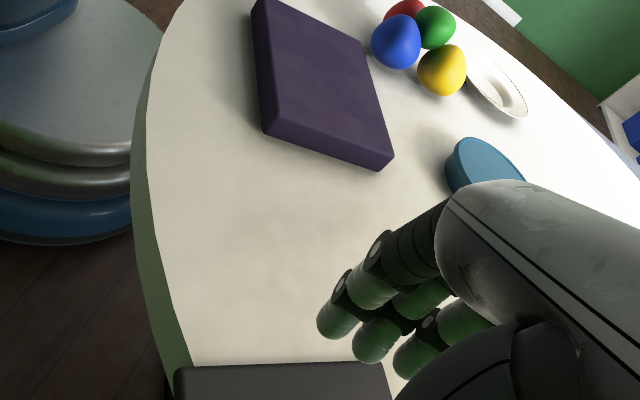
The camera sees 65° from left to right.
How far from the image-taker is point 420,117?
755mm

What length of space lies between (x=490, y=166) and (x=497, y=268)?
626 mm

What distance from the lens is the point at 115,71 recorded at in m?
1.056

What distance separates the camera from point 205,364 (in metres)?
0.348

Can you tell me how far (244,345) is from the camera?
1.225 feet

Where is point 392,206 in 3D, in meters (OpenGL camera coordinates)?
(0.083, -0.007, -0.582)

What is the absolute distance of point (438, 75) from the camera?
77.4 cm

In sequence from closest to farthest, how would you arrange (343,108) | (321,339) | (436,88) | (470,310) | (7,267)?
(470,310)
(321,339)
(343,108)
(436,88)
(7,267)

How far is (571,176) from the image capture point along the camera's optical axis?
0.973 meters

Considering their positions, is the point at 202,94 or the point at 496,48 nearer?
the point at 202,94

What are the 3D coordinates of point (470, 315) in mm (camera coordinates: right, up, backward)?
(72, -55, -242)

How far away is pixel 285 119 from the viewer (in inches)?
20.08

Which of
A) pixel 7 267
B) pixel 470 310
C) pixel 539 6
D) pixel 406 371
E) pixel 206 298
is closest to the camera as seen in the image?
pixel 470 310

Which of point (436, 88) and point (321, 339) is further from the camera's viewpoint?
point (436, 88)

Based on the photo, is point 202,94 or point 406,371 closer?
point 406,371

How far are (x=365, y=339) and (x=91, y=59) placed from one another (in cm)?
98.4

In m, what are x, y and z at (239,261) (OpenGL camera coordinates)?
(-0.066, -0.050, -0.415)

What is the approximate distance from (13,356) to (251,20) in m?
0.755

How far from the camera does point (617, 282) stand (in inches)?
3.56

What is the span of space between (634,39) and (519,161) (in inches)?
173.00

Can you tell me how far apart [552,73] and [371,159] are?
4358mm

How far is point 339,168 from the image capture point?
0.567 m

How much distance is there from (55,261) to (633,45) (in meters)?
4.871
